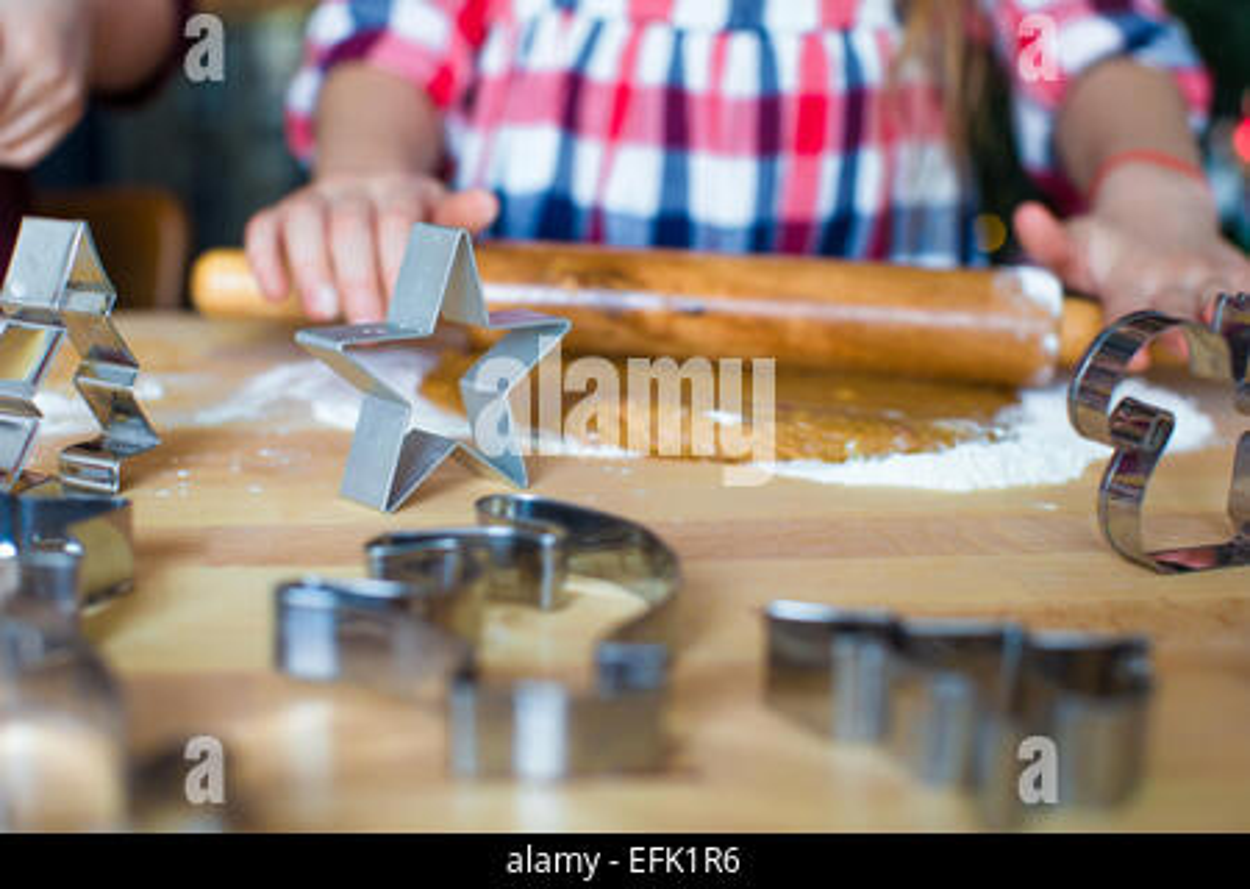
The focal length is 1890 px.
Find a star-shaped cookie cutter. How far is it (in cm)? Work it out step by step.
Location: (481, 384)
Edge pixels: (384, 509), (468, 234)
Size in the image = √((468 − 384)² + (509 − 234)²) = 288 px
Real size ≈ 8.5 cm
Depth = focal length × real size / size in the image = 1890 × 8.5 / 288 = 55.8 cm
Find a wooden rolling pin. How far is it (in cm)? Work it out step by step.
Location: (759, 312)
Edge pixels: (193, 279), (1093, 329)
Size in the image = √((1093 − 193)² + (329 − 279)²) = 901 px
Real size ≈ 33.3 cm
Depth = focal length × real size / size in the image = 1890 × 33.3 / 901 = 69.9 cm
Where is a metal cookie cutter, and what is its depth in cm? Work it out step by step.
Location: (448, 632)
Edge pixels: (276, 598), (668, 662)
Size in the image = √((668 − 276)² + (662 − 598)²) = 397 px
Real size ≈ 9.4 cm
Depth = focal length × real size / size in the image = 1890 × 9.4 / 397 = 44.8 cm
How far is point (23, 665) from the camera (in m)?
0.425
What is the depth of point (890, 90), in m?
0.892
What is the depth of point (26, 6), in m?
0.782
